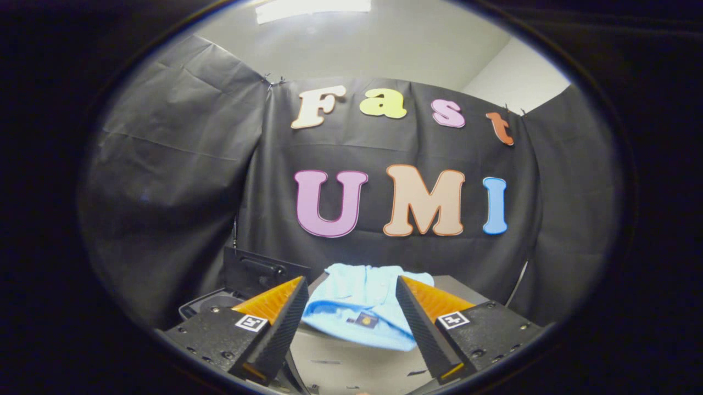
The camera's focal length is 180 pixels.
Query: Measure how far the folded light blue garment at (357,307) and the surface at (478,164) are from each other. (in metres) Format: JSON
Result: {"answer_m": 0.744}
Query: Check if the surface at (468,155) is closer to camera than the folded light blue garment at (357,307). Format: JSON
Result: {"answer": false}
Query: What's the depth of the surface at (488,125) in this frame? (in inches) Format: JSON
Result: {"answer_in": 24.7}
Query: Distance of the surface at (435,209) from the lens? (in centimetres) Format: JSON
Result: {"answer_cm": 62.3}
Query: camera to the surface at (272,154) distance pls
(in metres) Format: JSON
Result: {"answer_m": 0.757}
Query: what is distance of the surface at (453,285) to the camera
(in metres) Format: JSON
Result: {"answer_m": 0.363}
